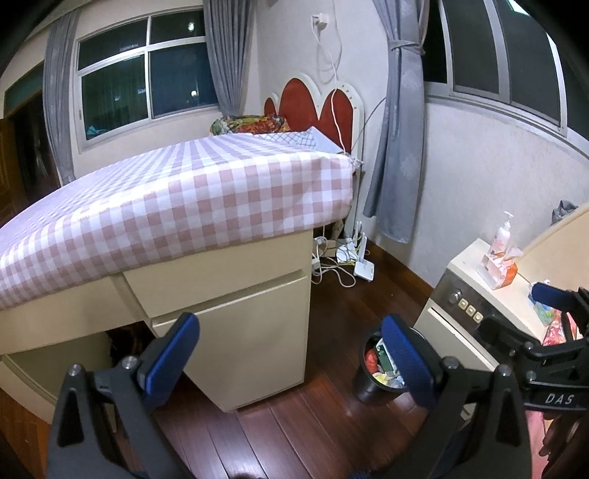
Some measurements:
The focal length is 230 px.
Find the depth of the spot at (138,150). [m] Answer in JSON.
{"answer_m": 1.820}
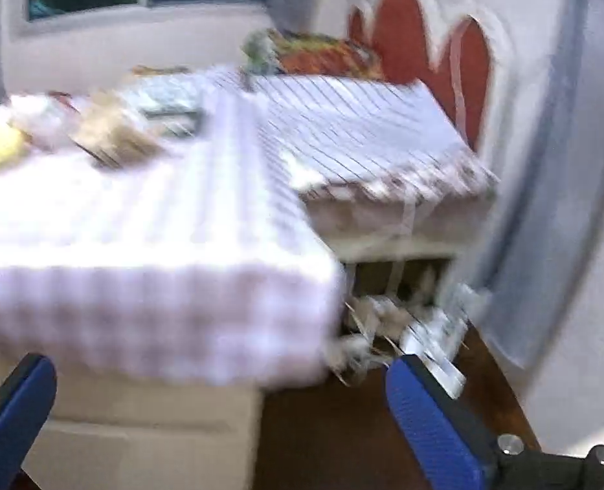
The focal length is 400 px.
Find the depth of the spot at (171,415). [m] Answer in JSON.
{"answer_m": 0.305}
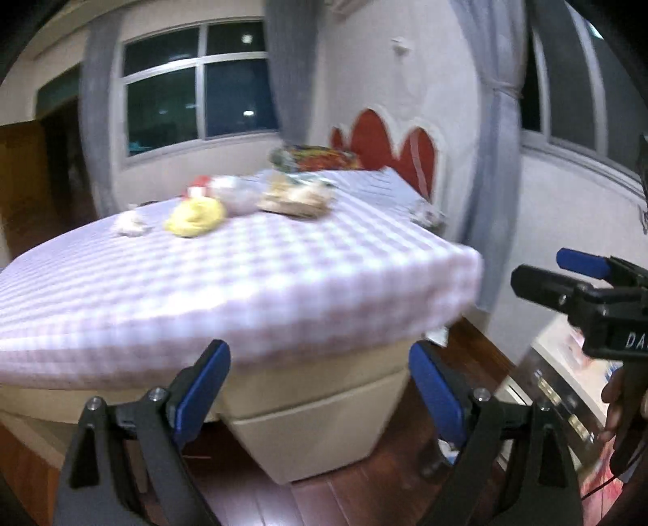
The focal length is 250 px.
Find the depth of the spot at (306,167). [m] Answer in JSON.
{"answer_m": 1.637}
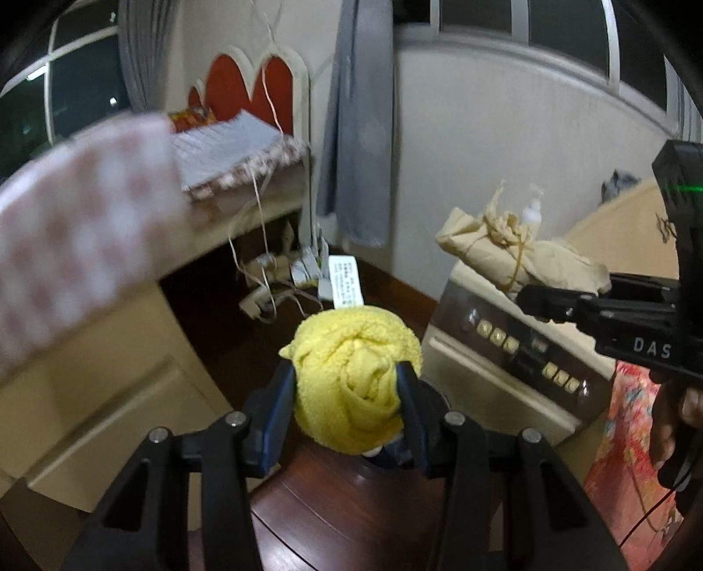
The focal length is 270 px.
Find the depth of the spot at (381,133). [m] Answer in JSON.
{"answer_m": 0.616}
